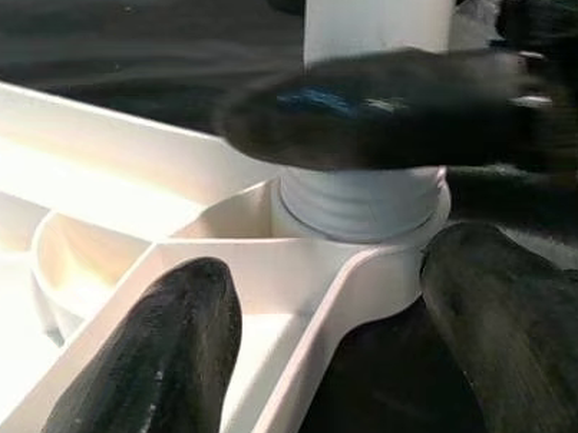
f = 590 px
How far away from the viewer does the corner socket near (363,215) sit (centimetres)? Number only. 16.5
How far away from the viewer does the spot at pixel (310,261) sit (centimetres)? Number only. 16.8
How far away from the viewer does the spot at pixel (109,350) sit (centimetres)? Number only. 7.0
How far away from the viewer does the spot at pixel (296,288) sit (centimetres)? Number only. 16.9
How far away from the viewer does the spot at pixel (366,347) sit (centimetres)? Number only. 18.0
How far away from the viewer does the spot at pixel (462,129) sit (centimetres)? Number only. 12.5
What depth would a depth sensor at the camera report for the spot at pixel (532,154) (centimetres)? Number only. 12.7
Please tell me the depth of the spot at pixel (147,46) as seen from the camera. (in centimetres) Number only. 31.8
